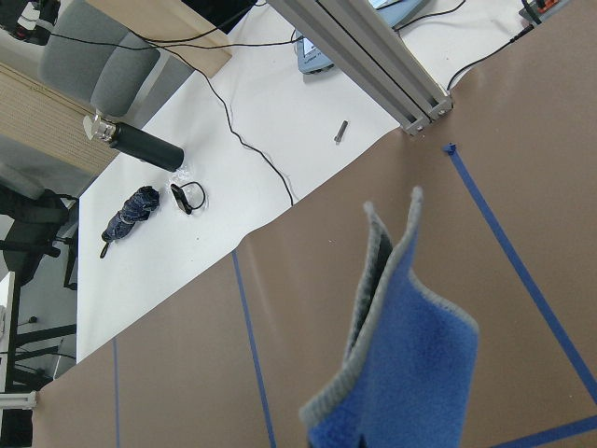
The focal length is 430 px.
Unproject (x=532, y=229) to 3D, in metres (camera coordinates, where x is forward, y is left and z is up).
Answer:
(0.459, -0.247, -0.007)

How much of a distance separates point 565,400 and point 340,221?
0.341 metres

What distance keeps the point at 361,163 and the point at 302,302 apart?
22.2 centimetres

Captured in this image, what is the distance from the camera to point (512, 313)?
45.1cm

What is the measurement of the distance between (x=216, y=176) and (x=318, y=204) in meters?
0.442

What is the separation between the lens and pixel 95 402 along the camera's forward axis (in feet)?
3.056

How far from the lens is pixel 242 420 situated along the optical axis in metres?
0.653

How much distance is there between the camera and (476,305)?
47.6cm

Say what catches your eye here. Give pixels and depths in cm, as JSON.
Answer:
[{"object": "aluminium post", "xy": [372, 56], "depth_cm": 45.6}]

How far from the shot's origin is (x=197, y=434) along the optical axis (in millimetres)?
708

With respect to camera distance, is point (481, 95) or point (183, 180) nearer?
point (481, 95)

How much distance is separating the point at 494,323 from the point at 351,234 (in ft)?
0.726

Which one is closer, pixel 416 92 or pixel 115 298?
pixel 416 92

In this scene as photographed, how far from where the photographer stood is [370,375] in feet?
0.590

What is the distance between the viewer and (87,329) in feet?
4.115

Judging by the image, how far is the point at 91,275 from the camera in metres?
1.323

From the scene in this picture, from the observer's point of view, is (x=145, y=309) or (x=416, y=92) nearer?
(x=416, y=92)

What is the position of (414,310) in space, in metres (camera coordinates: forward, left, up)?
(0.197, -0.053, -0.040)
